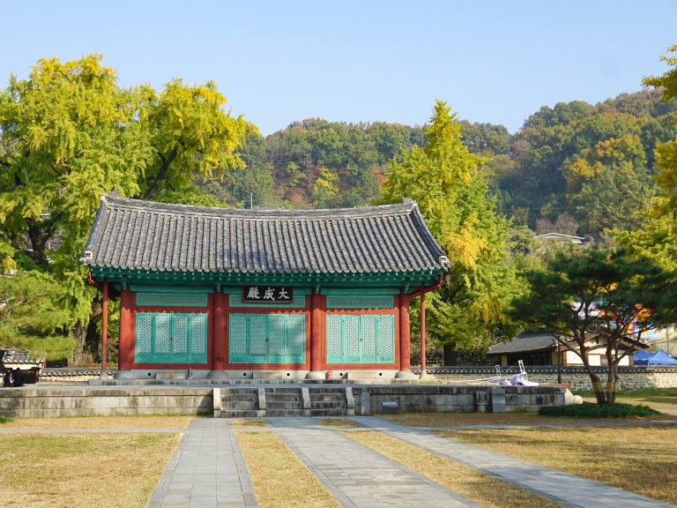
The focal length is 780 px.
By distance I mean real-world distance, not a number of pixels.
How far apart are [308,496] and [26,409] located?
13788 millimetres

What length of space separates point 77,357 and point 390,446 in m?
25.1

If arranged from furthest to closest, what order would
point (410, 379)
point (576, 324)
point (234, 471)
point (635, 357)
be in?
point (635, 357)
point (410, 379)
point (576, 324)
point (234, 471)

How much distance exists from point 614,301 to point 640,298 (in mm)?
641

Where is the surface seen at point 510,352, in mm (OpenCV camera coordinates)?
(9379, 5348, 42656)

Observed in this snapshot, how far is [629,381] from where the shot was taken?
36.9 metres

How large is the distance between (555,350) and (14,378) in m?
26.2

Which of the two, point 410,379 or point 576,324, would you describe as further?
point 410,379

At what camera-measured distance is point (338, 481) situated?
10.2 m

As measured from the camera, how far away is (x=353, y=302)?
28014 millimetres

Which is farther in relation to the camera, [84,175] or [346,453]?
[84,175]

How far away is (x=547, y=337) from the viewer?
4121 centimetres

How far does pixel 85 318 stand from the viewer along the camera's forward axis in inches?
1286

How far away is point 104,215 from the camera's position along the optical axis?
94.3 feet

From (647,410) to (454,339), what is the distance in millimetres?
15893

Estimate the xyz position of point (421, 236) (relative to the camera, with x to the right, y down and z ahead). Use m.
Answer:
(3.17, -0.65, 29.79)

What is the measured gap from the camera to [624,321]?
71.8ft

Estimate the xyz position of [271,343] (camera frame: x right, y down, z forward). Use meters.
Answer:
(-2.36, 3.13, 27.46)

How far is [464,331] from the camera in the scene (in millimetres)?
36480

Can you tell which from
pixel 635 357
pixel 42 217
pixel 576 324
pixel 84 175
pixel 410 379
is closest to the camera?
pixel 576 324

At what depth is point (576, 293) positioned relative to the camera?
21.4 metres

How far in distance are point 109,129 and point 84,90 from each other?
197cm

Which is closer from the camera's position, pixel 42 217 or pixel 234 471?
pixel 234 471
